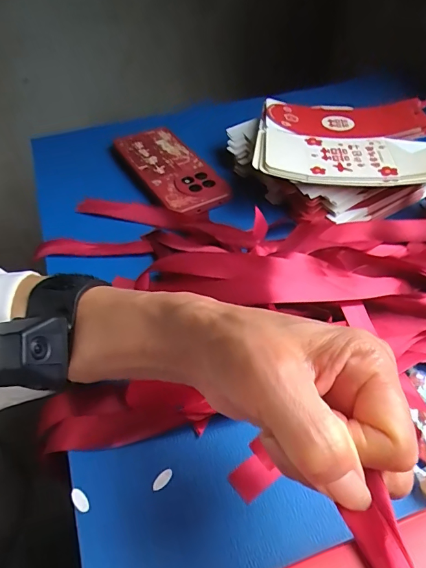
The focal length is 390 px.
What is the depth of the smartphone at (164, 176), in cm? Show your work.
Edge pixels: (134, 134), (209, 209)
True size across the view ~ 11.9 cm
Apparent size = sqrt((209 - 134)**2 + (209 - 134)**2) = 106 px
Depth = focal length * true size / apparent size = 390 * 11.9 / 106 = 43.8 cm
